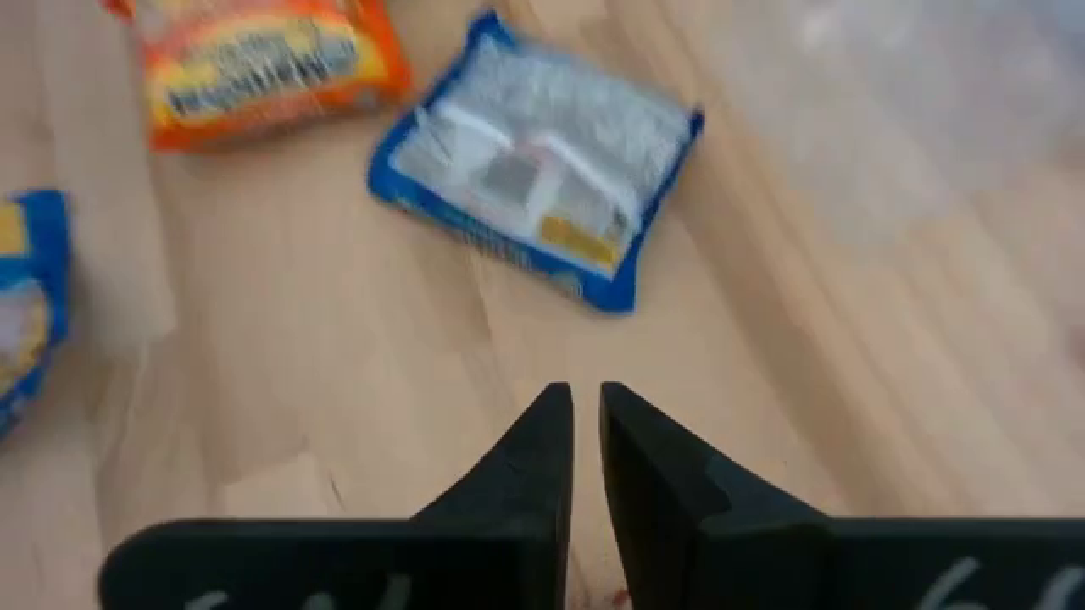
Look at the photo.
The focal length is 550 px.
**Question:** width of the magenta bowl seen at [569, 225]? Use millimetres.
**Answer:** Magenta bowl not visible.

